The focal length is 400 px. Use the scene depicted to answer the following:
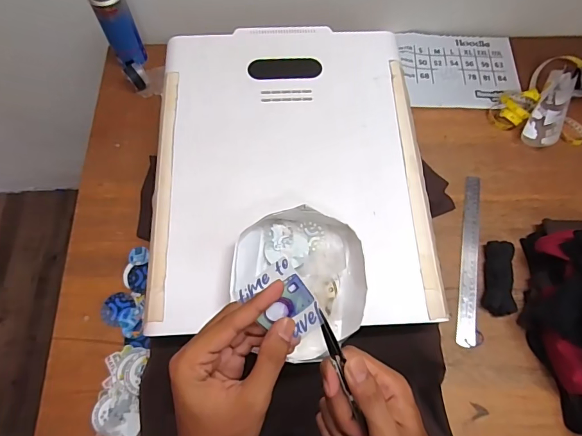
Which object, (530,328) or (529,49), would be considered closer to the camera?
(530,328)

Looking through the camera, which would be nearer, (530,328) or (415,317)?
(415,317)

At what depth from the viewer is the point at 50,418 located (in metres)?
0.61

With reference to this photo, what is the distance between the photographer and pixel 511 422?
63.4 centimetres

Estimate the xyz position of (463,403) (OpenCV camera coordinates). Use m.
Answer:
(0.274, 0.294, 0.634)

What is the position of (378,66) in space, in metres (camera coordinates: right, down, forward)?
(0.148, -0.256, 0.674)

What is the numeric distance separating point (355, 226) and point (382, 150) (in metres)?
0.13

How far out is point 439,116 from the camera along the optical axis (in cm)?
85.4

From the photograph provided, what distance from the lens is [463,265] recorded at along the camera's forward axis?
28.50 inches

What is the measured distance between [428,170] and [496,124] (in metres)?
0.20

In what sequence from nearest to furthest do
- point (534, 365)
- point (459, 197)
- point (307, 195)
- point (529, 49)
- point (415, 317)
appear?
1. point (415, 317)
2. point (307, 195)
3. point (534, 365)
4. point (459, 197)
5. point (529, 49)

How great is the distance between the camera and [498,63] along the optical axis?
2.981 feet

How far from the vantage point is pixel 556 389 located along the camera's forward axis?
2.113 ft

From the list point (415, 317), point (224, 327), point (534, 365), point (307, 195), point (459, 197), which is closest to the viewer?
point (224, 327)

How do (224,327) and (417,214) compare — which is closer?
(224,327)

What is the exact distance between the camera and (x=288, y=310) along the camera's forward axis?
316 mm

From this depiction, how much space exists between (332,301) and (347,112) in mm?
310

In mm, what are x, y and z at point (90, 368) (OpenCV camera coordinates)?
(-326, 246, 651)

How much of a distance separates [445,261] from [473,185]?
17.0 centimetres

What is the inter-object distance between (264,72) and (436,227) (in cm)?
42.3

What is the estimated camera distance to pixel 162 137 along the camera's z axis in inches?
24.69

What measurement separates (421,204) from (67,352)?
60.6 cm

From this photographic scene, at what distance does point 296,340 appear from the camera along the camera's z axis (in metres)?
0.32
